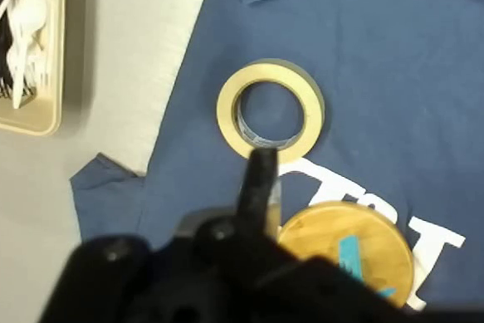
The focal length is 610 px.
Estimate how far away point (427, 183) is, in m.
0.658
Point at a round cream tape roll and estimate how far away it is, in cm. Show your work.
Location: (270, 70)
Edge pixels: (218, 101), (323, 118)
Apparent size = √((323 - 218)² + (118 - 101)²) = 106 px
Actual size ≈ 11.4 cm
Depth = focal length · actual size / apparent size = 610 · 11.4 / 106 = 65.6 cm
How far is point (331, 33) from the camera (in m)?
0.632
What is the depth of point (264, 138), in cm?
67.5
